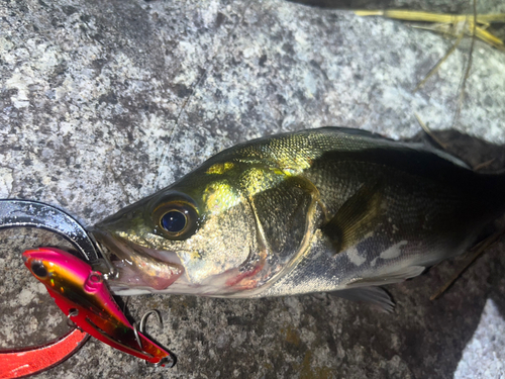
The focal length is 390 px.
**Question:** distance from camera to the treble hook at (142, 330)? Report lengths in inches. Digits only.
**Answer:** 6.4

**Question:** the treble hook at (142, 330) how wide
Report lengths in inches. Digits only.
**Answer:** 0.5

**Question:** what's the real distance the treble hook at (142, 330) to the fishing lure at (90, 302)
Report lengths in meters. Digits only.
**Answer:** 0.030

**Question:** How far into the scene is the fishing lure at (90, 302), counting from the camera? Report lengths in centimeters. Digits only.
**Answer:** 14.3

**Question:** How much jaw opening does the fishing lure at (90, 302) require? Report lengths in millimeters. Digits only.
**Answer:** 18

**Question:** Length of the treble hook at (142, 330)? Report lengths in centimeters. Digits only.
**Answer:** 2.4

